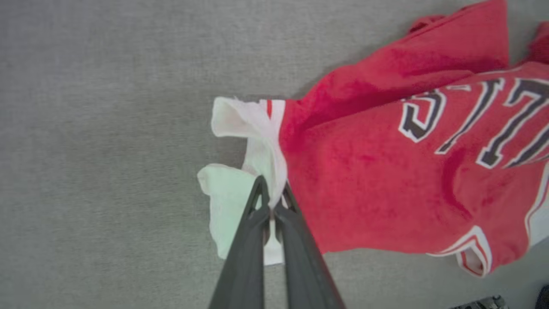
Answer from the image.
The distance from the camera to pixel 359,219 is 0.149 metres.
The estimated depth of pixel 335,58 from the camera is 0.159 metres.
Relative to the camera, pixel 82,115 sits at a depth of 0.143 metres.
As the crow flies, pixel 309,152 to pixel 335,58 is 0.078 metres.
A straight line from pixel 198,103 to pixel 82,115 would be 0.082 metres long.
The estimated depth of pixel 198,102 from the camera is 0.150 metres.
